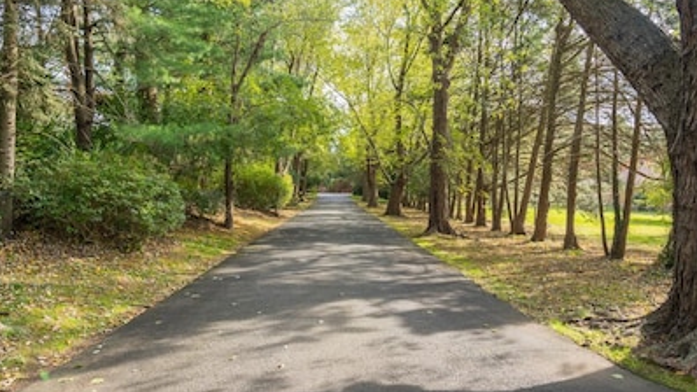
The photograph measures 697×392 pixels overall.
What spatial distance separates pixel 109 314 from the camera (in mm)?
6097

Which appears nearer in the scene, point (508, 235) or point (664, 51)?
point (664, 51)

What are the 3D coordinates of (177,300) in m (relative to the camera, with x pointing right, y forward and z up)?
(-2.25, 6.94, -1.36)

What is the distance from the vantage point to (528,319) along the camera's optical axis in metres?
6.34

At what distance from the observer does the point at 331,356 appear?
4705 millimetres

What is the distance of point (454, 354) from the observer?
15.9 ft

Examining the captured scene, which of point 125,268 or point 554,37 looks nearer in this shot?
point 125,268

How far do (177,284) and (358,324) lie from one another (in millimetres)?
3527

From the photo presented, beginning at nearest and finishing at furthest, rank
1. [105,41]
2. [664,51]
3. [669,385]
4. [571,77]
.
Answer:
1. [669,385]
2. [664,51]
3. [105,41]
4. [571,77]

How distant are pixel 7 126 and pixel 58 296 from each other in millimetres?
4794

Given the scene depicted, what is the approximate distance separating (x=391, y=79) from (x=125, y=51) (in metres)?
15.9

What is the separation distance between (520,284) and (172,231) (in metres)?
8.37

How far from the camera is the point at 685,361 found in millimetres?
4606

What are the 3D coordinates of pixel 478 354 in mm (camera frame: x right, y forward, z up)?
(1152, 4862, -1409)

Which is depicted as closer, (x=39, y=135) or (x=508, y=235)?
(x=39, y=135)

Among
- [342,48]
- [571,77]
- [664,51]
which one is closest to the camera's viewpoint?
[664,51]

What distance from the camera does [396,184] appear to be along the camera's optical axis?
27044 mm

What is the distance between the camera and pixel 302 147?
18311mm

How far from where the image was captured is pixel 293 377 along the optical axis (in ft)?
13.6

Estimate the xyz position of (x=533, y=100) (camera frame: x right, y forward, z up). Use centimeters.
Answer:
(590, 1738, 308)

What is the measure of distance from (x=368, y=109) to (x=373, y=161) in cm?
338

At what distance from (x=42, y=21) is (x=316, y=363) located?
879 centimetres

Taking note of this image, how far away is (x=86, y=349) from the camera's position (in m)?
4.86
